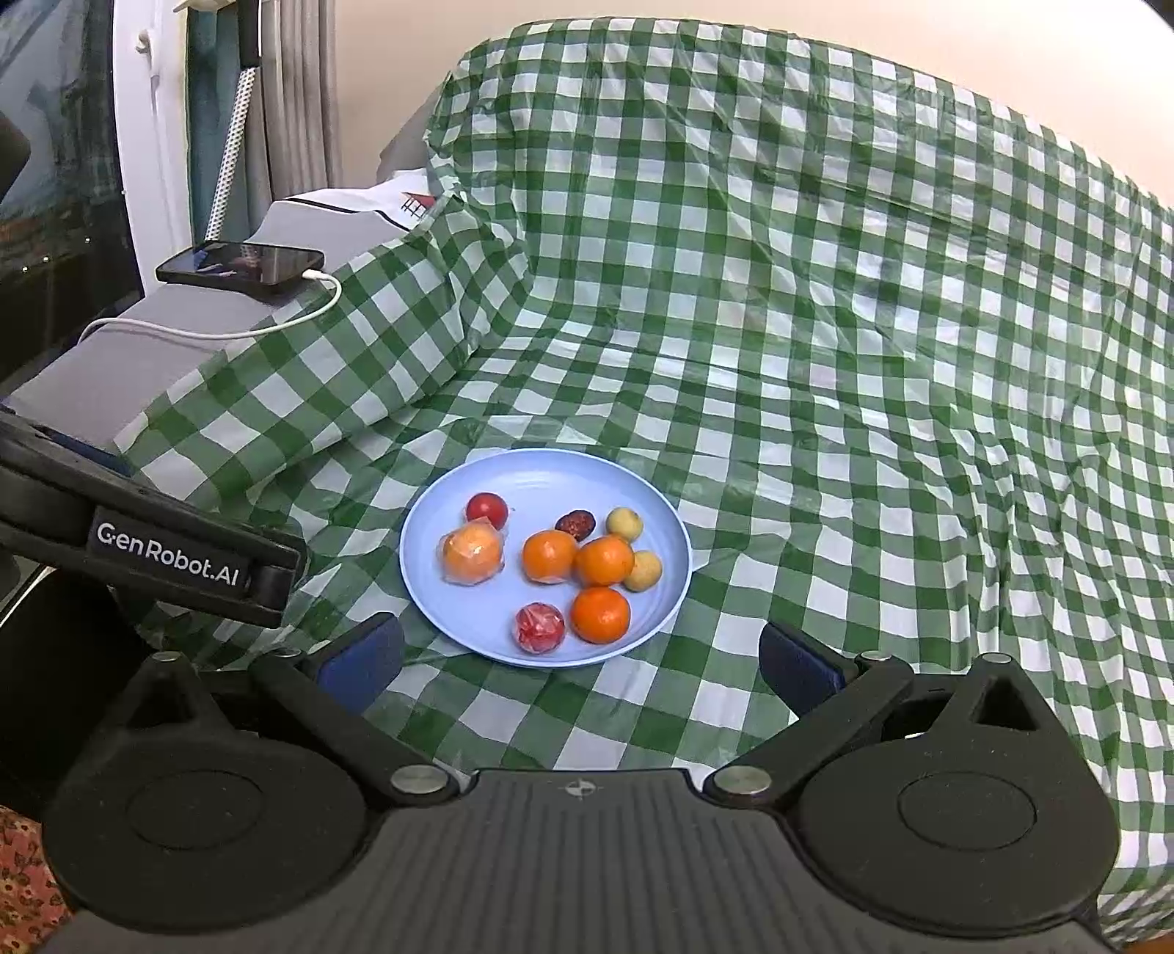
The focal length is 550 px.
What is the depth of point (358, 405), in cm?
41.7
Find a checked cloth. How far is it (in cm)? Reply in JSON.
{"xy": [844, 294], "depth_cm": 61.2}
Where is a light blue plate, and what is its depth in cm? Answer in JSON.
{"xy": [529, 470], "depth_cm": 44.2}
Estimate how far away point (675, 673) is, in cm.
32.9
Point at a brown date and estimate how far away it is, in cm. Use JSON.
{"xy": [574, 523], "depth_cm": 39.6}
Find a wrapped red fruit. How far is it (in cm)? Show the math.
Location: (540, 628)
Edge pixels: (513, 628), (565, 628)
Size in pixels = 565 - 513 = 52 px
Real size ~ 3.1 cm
Depth = focal length * real size / size in pixels = 550 * 3.1 / 52 = 32.8 cm
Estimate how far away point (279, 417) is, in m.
0.349
